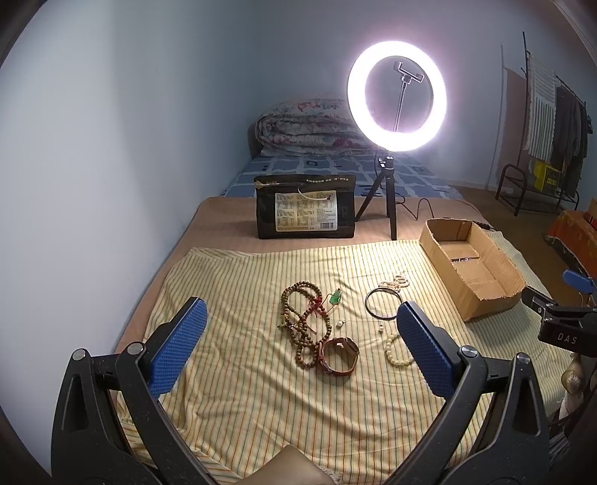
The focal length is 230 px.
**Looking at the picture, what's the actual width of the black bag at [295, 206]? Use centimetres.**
That'd be about 14.8 centimetres.

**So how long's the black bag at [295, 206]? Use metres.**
Around 0.232 metres long.

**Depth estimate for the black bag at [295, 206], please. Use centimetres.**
It's about 53.9 centimetres away.

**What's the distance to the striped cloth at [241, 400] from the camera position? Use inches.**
It's 9.5 inches away.

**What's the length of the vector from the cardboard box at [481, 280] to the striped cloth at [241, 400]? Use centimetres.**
Best guess: 51.3 centimetres.

